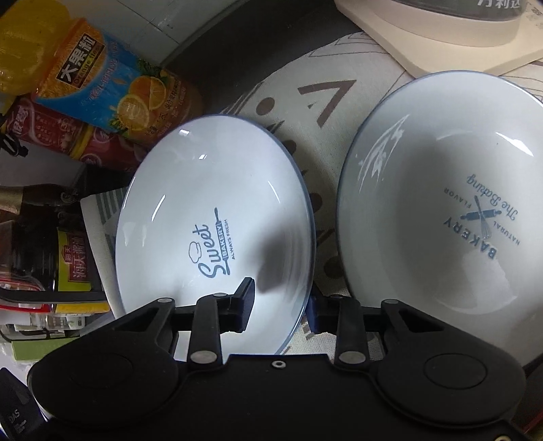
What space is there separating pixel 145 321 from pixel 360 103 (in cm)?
17.5

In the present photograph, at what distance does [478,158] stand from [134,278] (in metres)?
0.286

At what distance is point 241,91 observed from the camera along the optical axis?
0.660 feet

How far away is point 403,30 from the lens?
0.398 feet

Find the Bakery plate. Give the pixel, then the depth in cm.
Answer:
(441, 210), 12.6 cm

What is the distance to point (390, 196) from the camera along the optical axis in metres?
0.133

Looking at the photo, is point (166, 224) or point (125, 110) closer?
point (125, 110)

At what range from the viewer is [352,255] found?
122mm

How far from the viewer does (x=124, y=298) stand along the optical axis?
0.642 feet

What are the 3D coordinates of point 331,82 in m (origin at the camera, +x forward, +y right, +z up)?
(0.164, 0.039, 0.105)

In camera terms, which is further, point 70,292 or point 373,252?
point 70,292

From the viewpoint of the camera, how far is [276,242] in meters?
0.165

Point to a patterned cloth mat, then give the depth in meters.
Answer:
(305, 102), 0.173 meters

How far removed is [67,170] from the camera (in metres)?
0.227

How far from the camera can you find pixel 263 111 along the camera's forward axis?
0.621ft

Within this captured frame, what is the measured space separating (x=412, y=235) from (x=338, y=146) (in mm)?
75

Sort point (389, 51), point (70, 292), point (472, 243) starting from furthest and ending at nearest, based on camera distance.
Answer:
point (70, 292), point (389, 51), point (472, 243)

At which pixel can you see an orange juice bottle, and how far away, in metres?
(112,85), 0.140 metres

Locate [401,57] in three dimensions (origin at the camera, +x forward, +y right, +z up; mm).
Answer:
(130, 84, 114)

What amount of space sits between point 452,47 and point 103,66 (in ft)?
0.801
